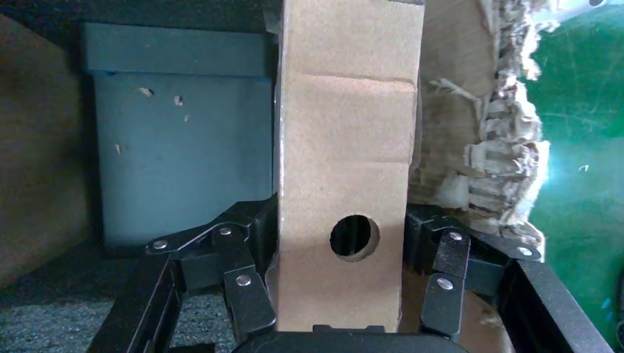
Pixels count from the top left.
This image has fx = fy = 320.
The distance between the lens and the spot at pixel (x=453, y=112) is 14.4 centimeters.
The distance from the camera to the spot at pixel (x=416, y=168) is 17.0 centimeters.
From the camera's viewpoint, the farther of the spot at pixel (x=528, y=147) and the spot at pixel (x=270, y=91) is the spot at pixel (x=270, y=91).
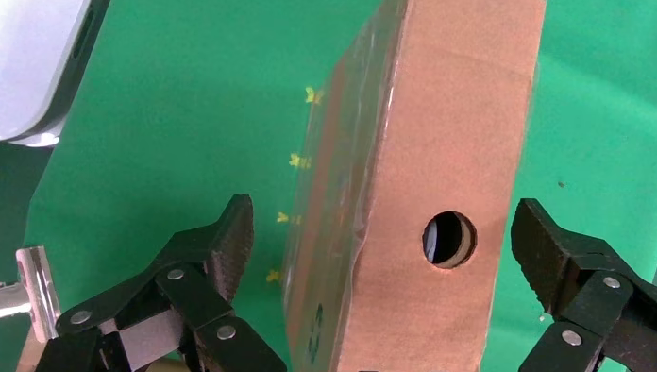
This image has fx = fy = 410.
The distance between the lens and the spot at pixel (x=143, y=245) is 37.1 centimeters.
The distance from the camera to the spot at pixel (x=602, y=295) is 9.1 centimeters.
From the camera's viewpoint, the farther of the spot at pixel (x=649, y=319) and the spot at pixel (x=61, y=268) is the spot at pixel (x=61, y=268).
